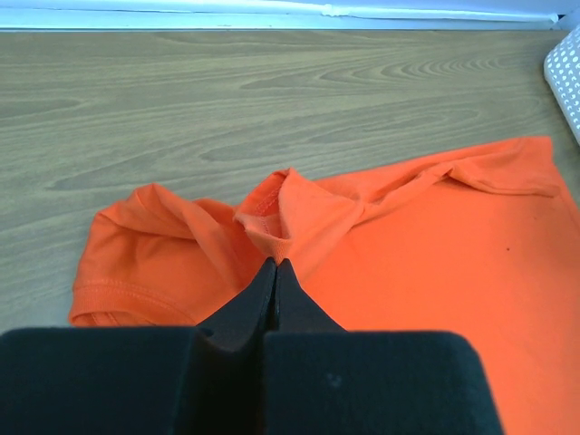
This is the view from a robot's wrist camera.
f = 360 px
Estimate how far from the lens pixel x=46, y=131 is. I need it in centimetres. Close to 28.4 centimetres.
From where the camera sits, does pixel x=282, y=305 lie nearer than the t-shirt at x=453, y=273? Yes.
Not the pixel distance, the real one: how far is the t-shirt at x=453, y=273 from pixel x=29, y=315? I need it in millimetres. Somewhere around 391 millimetres.
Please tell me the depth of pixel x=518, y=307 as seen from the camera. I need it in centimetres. Depth: 41.2 centimetres.
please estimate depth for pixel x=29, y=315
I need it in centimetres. 24.4 centimetres.
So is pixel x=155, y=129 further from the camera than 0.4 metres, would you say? No.
